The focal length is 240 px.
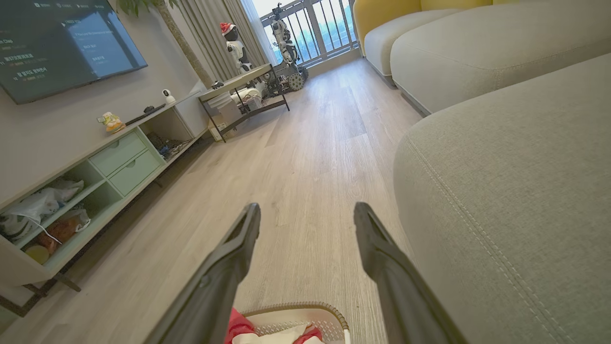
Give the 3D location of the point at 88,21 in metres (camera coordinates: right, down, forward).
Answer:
(-1.796, -1.261, 1.899)

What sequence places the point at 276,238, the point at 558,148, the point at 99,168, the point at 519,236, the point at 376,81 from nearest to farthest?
1. the point at 519,236
2. the point at 558,148
3. the point at 276,238
4. the point at 99,168
5. the point at 376,81

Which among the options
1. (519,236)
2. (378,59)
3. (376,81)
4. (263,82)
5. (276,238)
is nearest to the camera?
(519,236)

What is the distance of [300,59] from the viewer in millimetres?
3631

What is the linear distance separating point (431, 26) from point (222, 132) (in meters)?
1.847

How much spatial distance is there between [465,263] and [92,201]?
1.957 metres

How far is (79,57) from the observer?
5.713ft

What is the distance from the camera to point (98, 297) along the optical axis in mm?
1037

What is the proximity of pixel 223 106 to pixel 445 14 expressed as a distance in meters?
1.931

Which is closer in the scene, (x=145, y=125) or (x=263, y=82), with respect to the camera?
(x=145, y=125)

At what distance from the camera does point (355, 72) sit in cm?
267.8

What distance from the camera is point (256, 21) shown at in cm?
332.3

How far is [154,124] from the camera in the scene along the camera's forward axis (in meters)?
2.163

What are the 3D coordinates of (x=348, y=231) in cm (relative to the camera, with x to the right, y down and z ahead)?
(14.3, 19.3, 78.9)

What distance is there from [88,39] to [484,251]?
2762mm

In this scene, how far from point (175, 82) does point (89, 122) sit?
45.90 inches

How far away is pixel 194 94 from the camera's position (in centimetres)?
230.5

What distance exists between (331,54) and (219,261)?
4023mm

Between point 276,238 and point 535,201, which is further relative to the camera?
point 276,238

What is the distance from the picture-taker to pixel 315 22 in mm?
3460

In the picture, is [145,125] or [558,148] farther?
[145,125]

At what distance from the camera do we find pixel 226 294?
0.259ft

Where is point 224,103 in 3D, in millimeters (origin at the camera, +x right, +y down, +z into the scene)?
(-793, -685, 2354)
